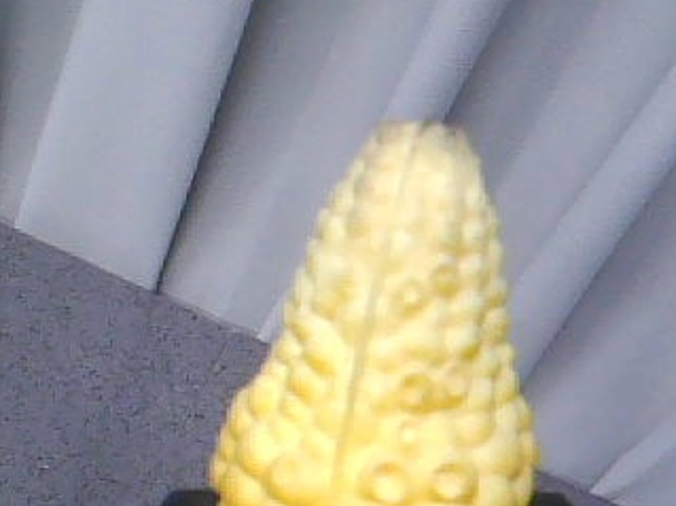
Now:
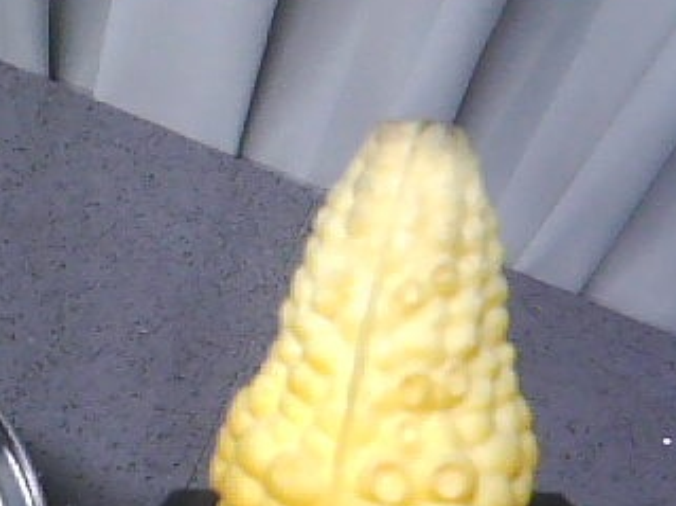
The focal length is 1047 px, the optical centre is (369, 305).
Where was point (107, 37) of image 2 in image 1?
[32, 171]
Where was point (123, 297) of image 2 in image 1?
[28, 430]
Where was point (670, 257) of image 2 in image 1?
[571, 409]
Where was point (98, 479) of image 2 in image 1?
out of view
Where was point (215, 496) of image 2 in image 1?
on the gripper
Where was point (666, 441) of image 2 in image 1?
out of view
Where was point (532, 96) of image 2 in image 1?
hidden
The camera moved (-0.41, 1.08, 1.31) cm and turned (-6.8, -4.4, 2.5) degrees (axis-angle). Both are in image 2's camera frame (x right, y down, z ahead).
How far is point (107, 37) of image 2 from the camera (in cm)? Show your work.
Same point in image 1: (32, 171)
Lens distortion: small
Without the rotation = (32, 171) rotated by (6.8, 4.4, -2.5) degrees = (104, 60)
Parallax in y = 60 - 37 = 23 px
Pixels from centre = 60 - 305 = -245 px
Depth = (focal length * move down - pixels from centre * move ahead) / parallax = (1047 * 1.08 - (-245) * 1.31) / 23 = (1130.76 - (-320.95)) / 23 = 1451.71 / 23 = 63.1 cm
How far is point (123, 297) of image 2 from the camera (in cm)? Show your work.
Same point in image 1: (28, 430)
Lens distortion: small
Without the rotation = (28, 430) rotated by (6.8, 4.4, -2.5) degrees = (120, 316)
Parallax in y = 316 - 297 = 19 px
Pixels from centre = 316 - 305 = 11 px
Depth = (focal length * move down - pixels from centre * move ahead) / parallax = (1047 * 1.08 - 11 * 1.31) / 19 = (1130.76 - 14.41) / 19 = 1116.35 / 19 = 58.8 cm
